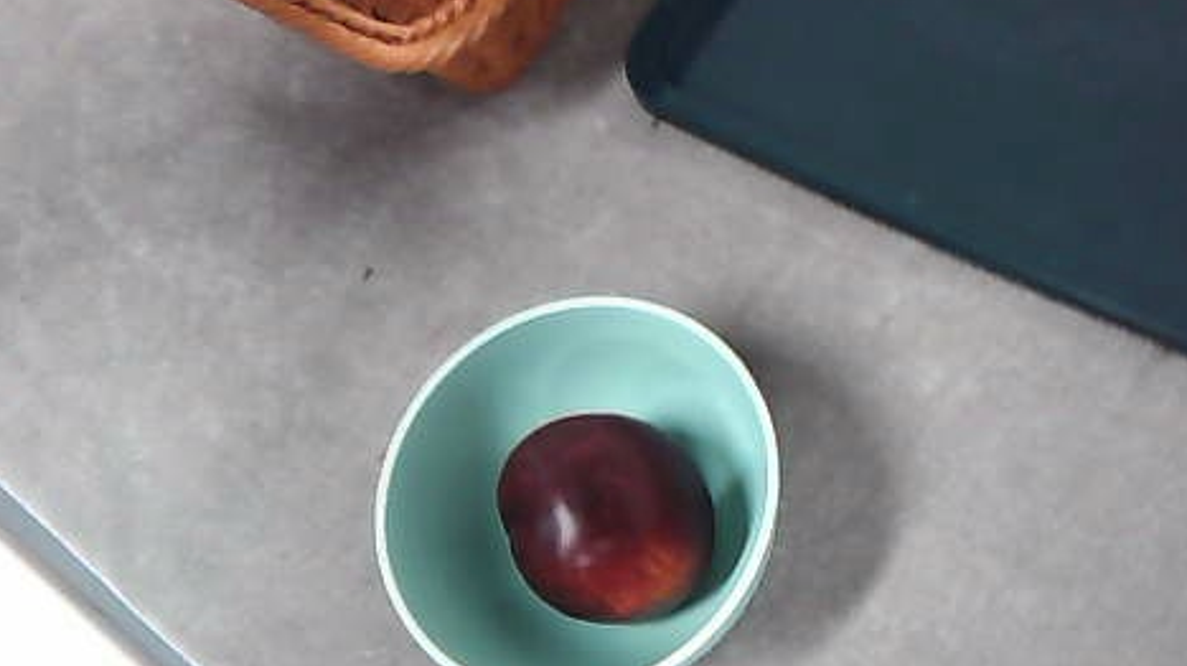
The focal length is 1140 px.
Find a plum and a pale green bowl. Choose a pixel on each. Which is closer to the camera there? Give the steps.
Plum: pixel (603, 502), depth ≈ 30.9 cm
Pale green bowl: pixel (585, 354), depth ≈ 35.8 cm
Compare the depths: 30.9 < 35.8
Closer to the camera: plum
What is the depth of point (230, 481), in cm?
43.0
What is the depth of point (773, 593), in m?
0.350
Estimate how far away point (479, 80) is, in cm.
43.2
